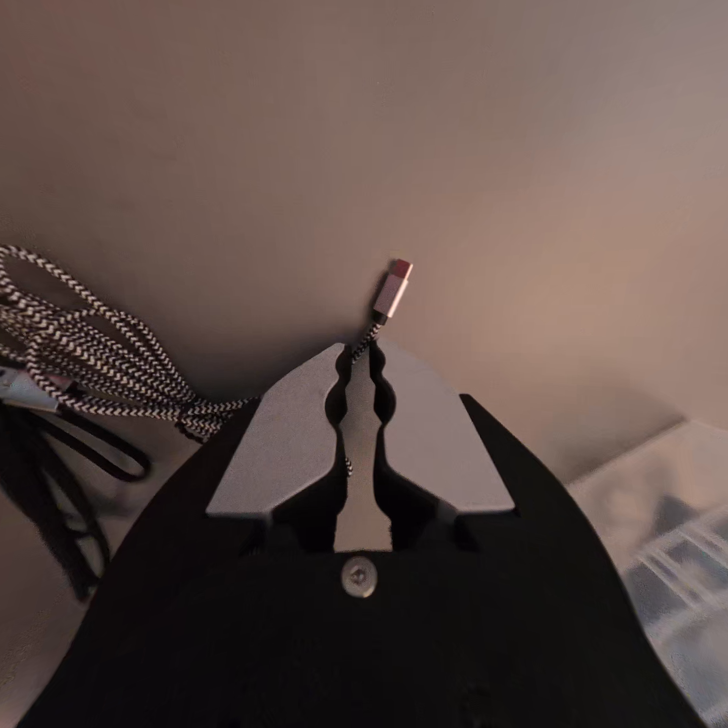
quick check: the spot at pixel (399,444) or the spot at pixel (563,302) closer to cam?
The spot at pixel (399,444)
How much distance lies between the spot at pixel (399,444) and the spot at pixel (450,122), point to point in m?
0.128 metres
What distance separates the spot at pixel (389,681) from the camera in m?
0.040 metres
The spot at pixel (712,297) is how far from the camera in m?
0.166 metres
